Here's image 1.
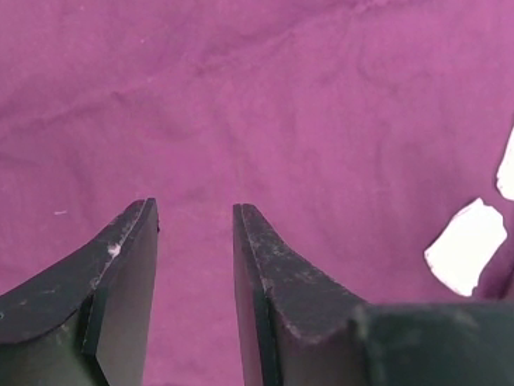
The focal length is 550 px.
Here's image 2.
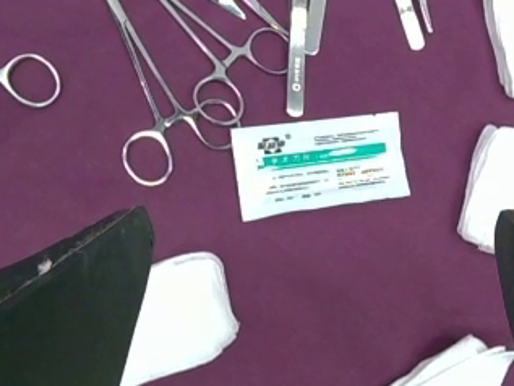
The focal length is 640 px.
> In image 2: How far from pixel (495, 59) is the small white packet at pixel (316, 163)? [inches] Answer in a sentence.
The direct distance between the small white packet at pixel (316, 163) and pixel (495, 59) works out to 5.0 in.
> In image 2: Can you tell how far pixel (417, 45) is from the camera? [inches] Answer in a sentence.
Looking through the camera, pixel (417, 45) is about 14.0 in away.
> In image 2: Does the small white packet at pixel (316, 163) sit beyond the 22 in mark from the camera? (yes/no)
no
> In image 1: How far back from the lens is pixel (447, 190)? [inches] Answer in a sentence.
The camera's distance to pixel (447, 190) comes out to 18.0 in.
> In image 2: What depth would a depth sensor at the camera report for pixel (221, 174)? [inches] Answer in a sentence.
The picture puts pixel (221, 174) at a depth of 13.3 in.
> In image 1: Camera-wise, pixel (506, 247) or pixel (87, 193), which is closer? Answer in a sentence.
Weighing pixel (506, 247) against pixel (87, 193) for camera distance, the nearer is pixel (87, 193).
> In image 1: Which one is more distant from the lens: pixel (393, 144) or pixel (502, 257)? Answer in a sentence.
Between pixel (393, 144) and pixel (502, 257), the more distant from the lens is pixel (502, 257).
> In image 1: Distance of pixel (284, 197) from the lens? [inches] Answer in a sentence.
The camera sees pixel (284, 197) at a depth of 15.4 in.
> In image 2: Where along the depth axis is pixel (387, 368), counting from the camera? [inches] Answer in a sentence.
In camera coordinates, pixel (387, 368) has a depth of 13.5 in.
